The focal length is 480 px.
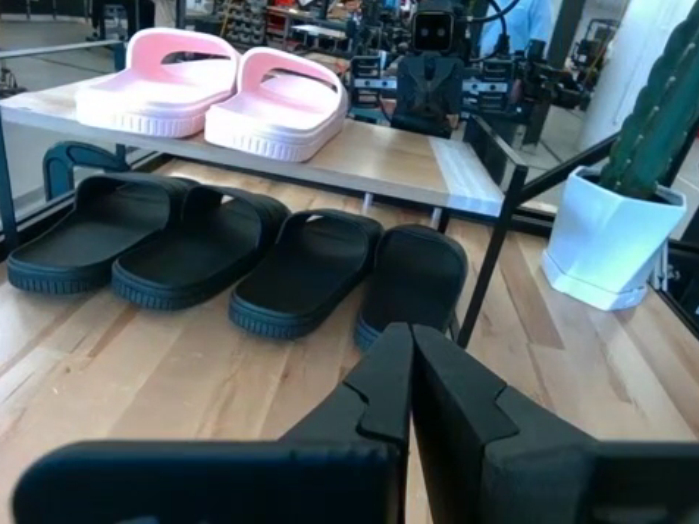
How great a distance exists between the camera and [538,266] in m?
0.631

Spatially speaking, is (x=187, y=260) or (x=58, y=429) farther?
(x=187, y=260)

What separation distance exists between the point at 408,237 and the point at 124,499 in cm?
52.3

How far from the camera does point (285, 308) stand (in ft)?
1.313

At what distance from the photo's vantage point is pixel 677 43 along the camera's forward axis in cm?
45.7

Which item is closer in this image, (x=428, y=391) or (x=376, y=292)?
(x=428, y=391)

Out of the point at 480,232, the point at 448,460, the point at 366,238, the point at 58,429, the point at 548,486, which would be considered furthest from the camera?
the point at 480,232

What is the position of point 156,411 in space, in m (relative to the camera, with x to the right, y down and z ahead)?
(-0.126, 0.098, 0.316)

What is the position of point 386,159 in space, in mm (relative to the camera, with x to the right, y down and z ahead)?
(33, -90, 415)

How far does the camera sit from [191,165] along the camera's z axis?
2.347ft

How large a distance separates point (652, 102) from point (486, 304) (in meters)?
0.277

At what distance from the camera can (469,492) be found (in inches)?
2.53

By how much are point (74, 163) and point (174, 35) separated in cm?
24.4

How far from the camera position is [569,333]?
1.621ft

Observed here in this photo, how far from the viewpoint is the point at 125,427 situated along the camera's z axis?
303 millimetres

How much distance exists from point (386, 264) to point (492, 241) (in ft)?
0.509

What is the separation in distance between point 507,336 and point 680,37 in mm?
347

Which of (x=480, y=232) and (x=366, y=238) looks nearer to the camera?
(x=366, y=238)

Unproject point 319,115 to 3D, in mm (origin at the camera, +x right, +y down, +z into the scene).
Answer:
(-25, -125, 408)

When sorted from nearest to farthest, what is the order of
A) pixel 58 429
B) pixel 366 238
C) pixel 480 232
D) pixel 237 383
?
1. pixel 58 429
2. pixel 237 383
3. pixel 366 238
4. pixel 480 232

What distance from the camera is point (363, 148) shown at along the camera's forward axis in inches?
16.97

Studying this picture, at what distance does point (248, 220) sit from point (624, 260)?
1.427 ft

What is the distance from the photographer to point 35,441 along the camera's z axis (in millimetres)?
283
